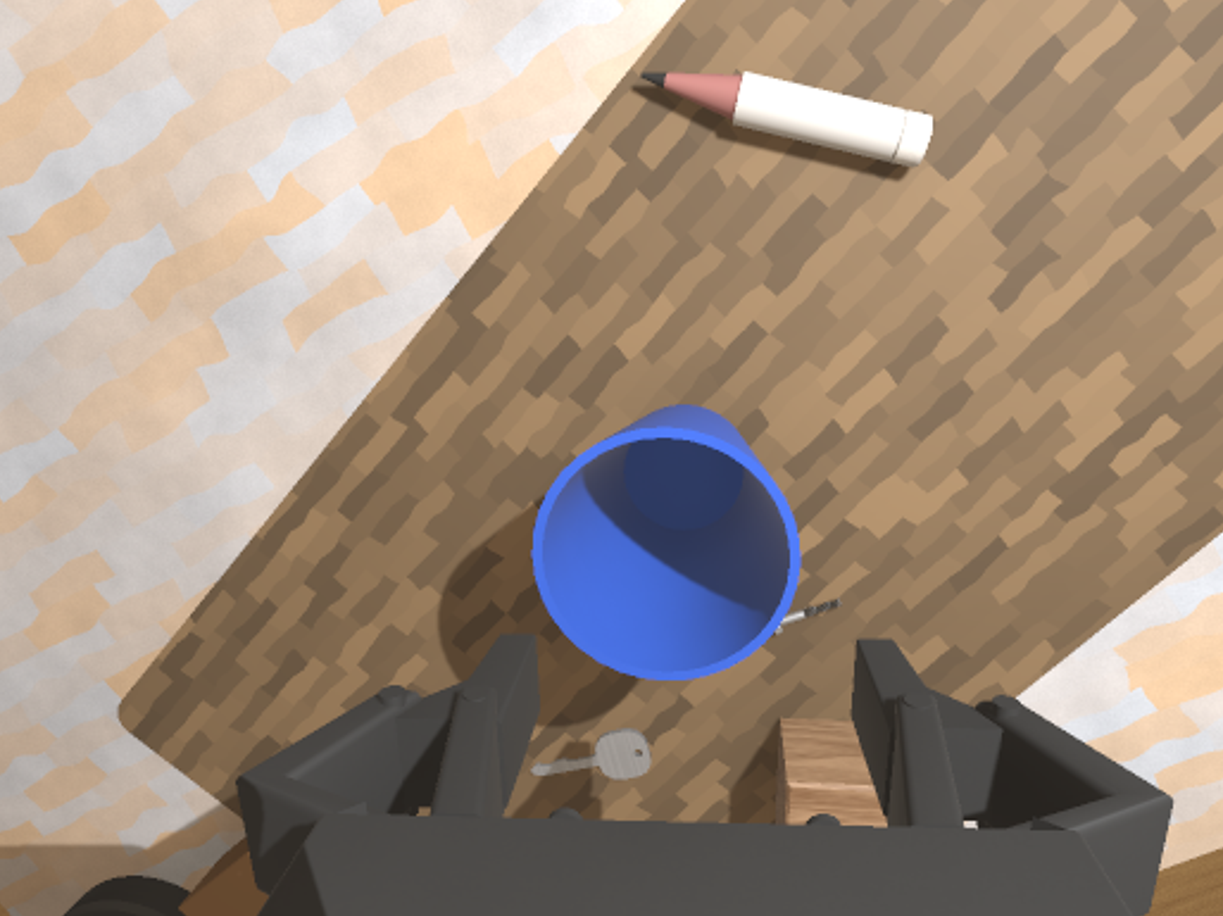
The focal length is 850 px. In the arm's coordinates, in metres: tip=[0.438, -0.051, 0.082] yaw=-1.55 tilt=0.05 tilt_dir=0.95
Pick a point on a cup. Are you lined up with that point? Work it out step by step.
Cup: pixel (667, 548)
Where the gripper would land: (711, 476)
Offset right in the picture: about -0.017 m
Offset up in the picture: about -0.025 m
Picture right, in the arm's axes = (cos(yaw), sin(yaw)) = (cos(-1.55), sin(-1.55)) = (0.021, -1.000)
Picture up, in the arm's axes = (-sin(yaw), cos(yaw)) = (1.000, 0.021)
Move = offset right * picture right + offset up * picture up = -0.017 * (0.021, -1.000) + (-0.025) * (1.000, 0.021) = (-0.025, 0.016) m
New position = tip + move = (0.438, -0.051) + (-0.025, 0.016) = (0.413, -0.035) m
Distance to move = sqrt((-0.025)^2 + 0.016^2) = 0.030 m
Lined up (within 0.02 m)? 0.030 >= 0.02, so no
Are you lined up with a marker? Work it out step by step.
Marker: pixel (807, 113)
Where the gripper would land: (711, 476)
Offset right in the picture: about 0.031 m
Offset up in the picture: about 0.132 m
Picture right, in the arm's axes = (cos(yaw), sin(yaw)) = (cos(-1.55), sin(-1.55)) = (0.021, -1.000)
Picture up, in the arm's axes = (-sin(yaw), cos(yaw)) = (1.000, 0.021)
Move = offset right * picture right + offset up * picture up = 0.031 * (0.021, -1.000) + 0.132 * (1.000, 0.021) = (0.133, -0.028) m
New position = tip + move = (0.438, -0.051) + (0.133, -0.028) = (0.571, -0.079) m
Distance to move = sqrt(0.133^2 + (-0.028)^2) = 0.136 m
Lined up (within 0.02 m)? 0.136 >= 0.02, so no
